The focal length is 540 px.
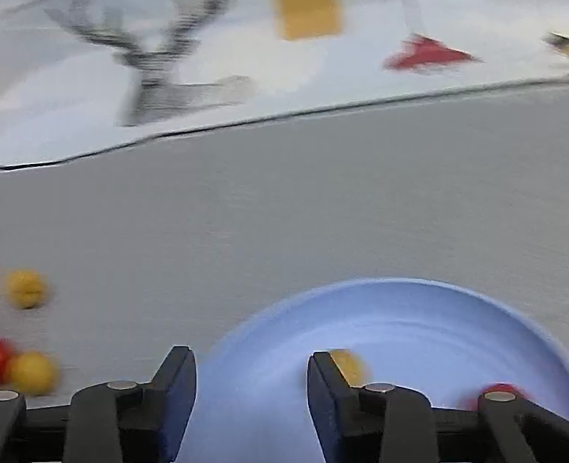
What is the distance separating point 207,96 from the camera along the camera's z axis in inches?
18.42

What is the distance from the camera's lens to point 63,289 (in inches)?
13.30

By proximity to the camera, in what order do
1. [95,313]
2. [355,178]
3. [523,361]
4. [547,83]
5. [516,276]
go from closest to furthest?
[523,361] → [516,276] → [95,313] → [355,178] → [547,83]

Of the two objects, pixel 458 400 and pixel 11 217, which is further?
pixel 11 217

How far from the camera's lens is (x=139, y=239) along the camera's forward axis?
0.360m

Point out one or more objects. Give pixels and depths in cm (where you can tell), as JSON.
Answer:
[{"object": "small red fruit", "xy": [485, 400]}, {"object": "plate", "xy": [402, 316], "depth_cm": 27.2}]

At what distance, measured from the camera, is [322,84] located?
0.451m

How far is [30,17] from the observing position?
48.6 centimetres

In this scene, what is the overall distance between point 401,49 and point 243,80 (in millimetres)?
147

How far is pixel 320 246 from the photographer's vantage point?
332 millimetres

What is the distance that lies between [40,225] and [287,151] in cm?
19.5

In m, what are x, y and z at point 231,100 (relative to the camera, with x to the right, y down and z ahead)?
(-0.045, -0.112, 0.455)

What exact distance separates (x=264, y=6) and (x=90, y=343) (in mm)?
358

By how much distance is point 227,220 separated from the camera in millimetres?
359

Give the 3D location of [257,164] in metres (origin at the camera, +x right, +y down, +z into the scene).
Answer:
(-0.019, -0.049, 0.392)

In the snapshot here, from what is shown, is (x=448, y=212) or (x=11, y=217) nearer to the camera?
(x=448, y=212)

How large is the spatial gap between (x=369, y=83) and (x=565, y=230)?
0.210 m

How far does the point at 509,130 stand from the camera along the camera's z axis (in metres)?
0.373
